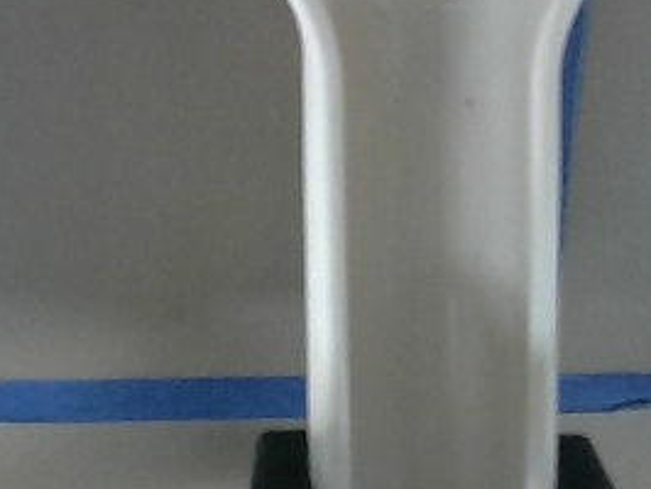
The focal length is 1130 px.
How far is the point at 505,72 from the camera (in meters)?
0.137

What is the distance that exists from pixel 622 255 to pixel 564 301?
1.5 cm

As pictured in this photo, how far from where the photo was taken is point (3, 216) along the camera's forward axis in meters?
0.211

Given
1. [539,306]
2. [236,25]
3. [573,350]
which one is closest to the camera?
[539,306]

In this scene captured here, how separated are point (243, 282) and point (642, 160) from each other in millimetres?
80

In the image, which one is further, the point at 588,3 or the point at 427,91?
the point at 588,3

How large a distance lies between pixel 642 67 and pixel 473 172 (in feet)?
0.288

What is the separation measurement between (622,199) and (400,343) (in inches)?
3.70

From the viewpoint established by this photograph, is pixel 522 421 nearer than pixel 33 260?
Yes

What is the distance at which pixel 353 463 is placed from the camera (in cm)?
14.0

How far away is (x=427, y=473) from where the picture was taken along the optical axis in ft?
0.463

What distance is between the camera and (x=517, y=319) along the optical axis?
138 millimetres

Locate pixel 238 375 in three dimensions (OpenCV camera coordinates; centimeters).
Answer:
(-1.7, 2.6, 22.2)

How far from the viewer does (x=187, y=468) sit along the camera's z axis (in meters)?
0.227

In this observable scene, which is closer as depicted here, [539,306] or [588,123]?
[539,306]

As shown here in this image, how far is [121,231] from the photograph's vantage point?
21.3 centimetres

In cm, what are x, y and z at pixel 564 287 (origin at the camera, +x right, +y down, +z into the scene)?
(4.7, 0.8, 22.2)

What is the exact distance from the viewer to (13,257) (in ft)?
0.701

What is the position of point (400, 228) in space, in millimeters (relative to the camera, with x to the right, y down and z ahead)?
(9, -2, 140)

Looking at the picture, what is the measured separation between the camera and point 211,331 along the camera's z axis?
22.0 centimetres

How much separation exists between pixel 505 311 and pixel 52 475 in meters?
0.122

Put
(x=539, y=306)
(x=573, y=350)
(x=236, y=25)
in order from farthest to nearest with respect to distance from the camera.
(x=573, y=350) > (x=236, y=25) > (x=539, y=306)

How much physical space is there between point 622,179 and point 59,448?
0.122 metres
